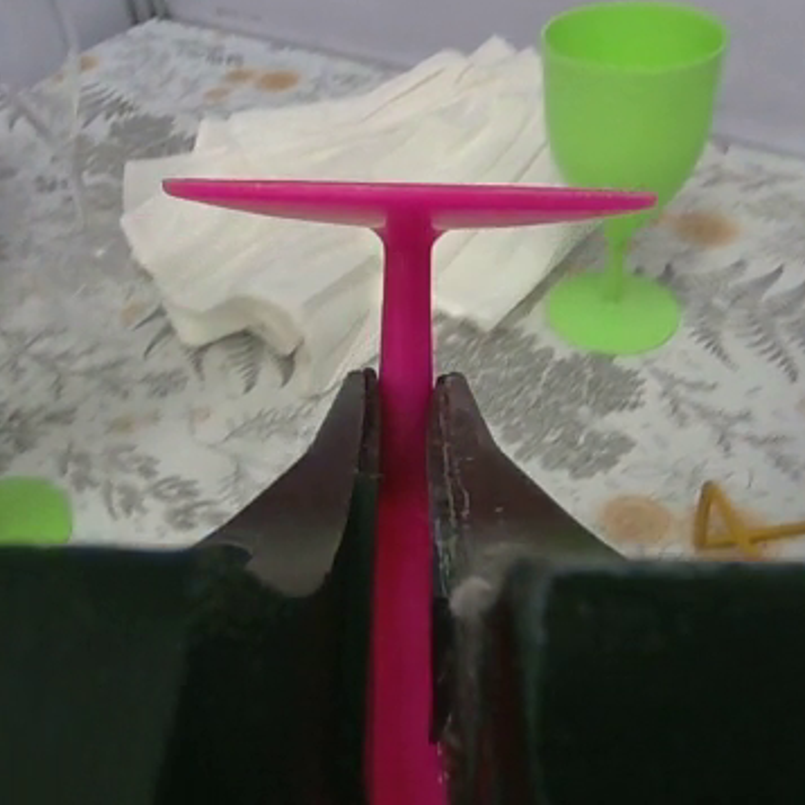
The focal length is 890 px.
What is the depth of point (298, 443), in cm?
44.3
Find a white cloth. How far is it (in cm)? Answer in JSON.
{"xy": [458, 120], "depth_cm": 58.0}
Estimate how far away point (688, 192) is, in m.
0.601
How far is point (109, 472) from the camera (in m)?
0.436
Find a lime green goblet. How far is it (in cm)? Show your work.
Position in the image: (643, 48)
Endpoints: (634, 1), (634, 352)
Size in pixels = 352 − 1 = 351 px
Actual size ≈ 18.4 cm
Depth = focal length × actual size / size in pixels = 890 × 18.4 / 351 = 46.7 cm
